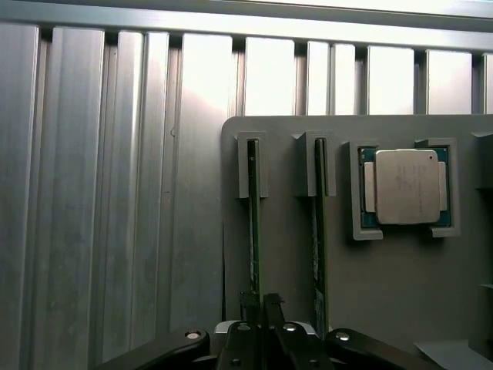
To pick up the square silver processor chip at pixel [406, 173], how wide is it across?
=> 38 millimeters
